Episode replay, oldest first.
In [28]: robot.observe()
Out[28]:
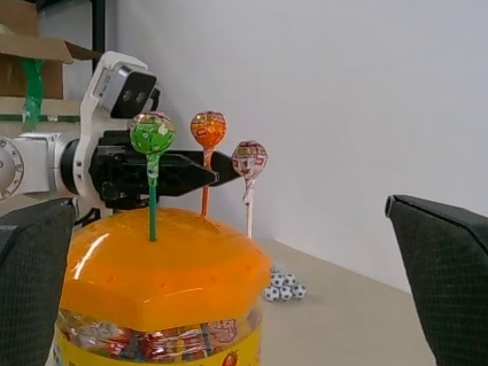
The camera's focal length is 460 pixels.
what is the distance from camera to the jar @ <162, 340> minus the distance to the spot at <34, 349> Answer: 16.7 cm
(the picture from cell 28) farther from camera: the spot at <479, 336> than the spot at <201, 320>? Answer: no
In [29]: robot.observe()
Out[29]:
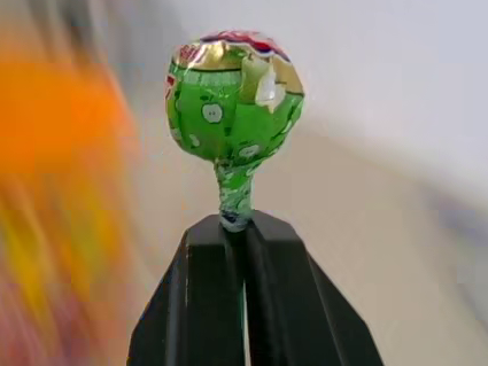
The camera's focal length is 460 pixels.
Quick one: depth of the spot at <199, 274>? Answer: 7.2 cm
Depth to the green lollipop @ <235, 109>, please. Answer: 7.7 cm
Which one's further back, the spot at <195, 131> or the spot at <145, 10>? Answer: the spot at <145, 10>
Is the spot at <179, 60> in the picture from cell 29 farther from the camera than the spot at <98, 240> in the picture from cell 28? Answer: no
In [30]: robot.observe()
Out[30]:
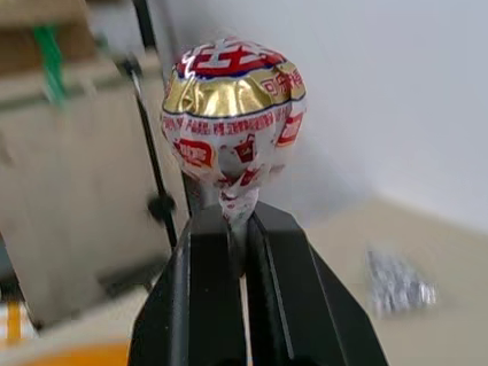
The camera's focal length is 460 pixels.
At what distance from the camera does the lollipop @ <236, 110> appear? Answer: 7.4 cm
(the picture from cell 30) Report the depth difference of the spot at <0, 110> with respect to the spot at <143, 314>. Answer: 75.3 cm
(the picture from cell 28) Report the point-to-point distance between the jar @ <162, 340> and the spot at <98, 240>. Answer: 7.6 cm
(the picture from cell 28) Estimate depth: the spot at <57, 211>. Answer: 8.8 cm
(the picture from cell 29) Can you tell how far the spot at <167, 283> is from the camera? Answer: 7.3 cm
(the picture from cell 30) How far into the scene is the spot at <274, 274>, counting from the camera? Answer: 7.0 cm
